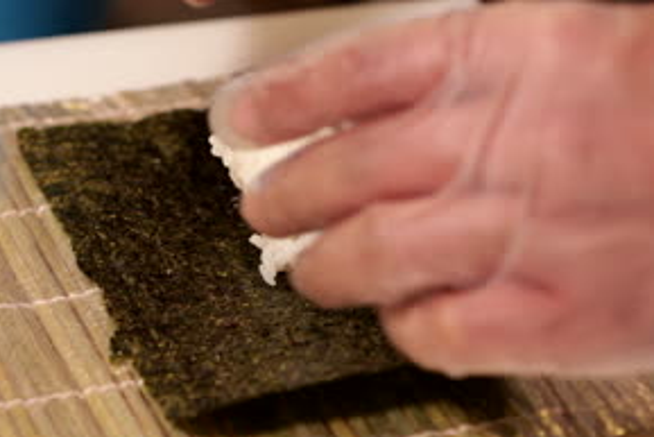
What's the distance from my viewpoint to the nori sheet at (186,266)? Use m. 0.541 m
